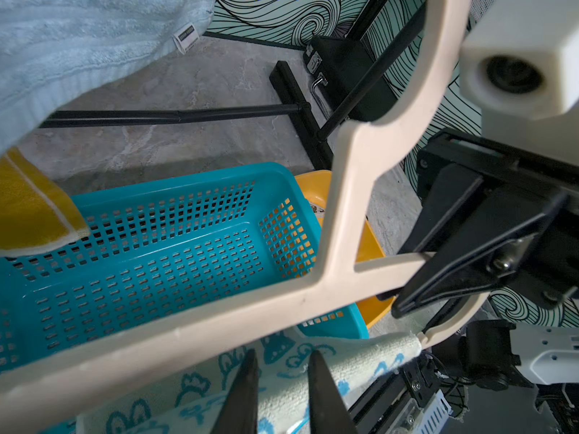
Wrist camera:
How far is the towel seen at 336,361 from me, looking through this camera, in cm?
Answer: Estimated at 17.0cm.
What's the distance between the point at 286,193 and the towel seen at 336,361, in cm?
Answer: About 21.6cm.
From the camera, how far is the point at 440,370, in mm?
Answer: 444mm, roughly.
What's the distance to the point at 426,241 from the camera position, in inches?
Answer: It's roughly 5.1in from the lens.
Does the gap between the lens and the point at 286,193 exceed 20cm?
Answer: yes
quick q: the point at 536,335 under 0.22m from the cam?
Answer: no
